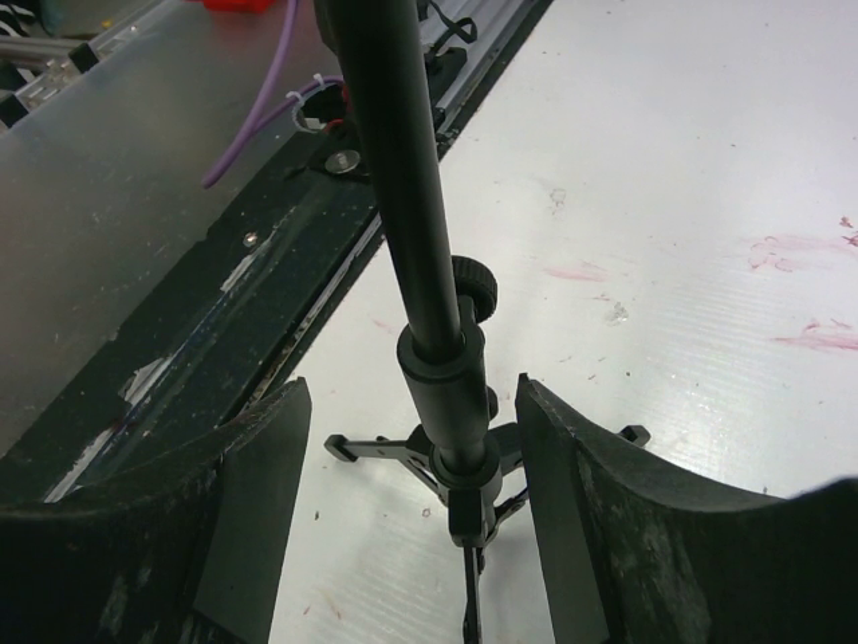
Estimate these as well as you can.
Prompt: The tripod stand @ (460, 459): left or right of the hand? Tell me briefly.
Response: From the hand's current position, the tripod stand @ (460, 459) is to the right.

